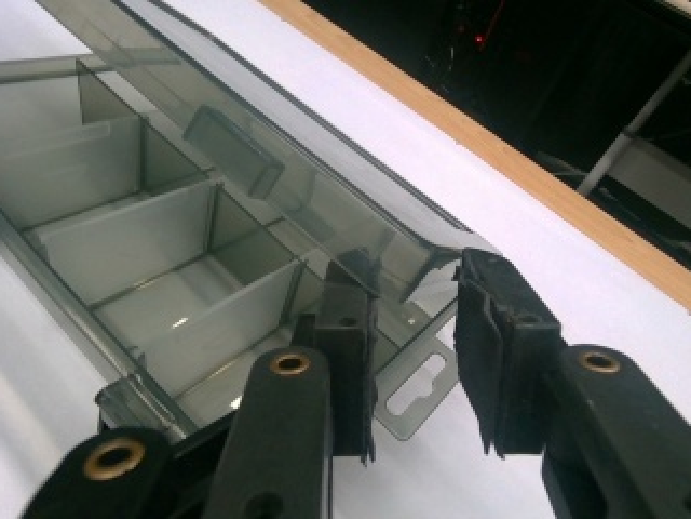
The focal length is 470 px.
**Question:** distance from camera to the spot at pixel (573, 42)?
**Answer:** 1311 millimetres

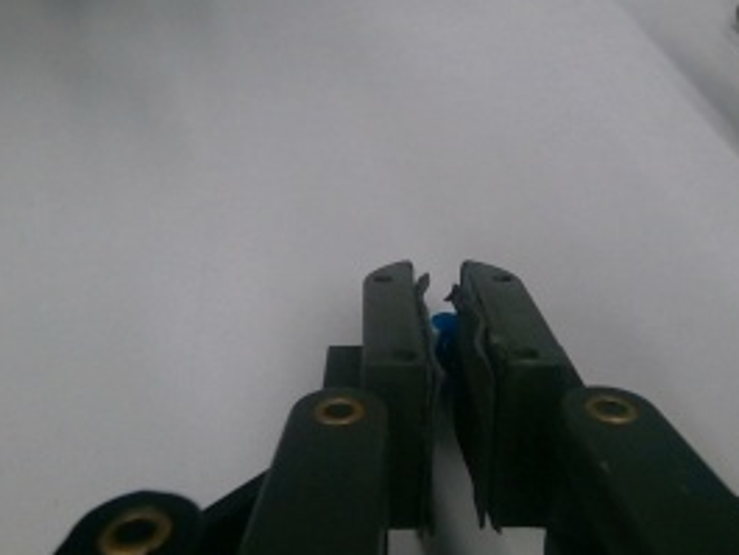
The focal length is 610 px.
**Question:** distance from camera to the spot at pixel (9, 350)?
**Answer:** 115 millimetres

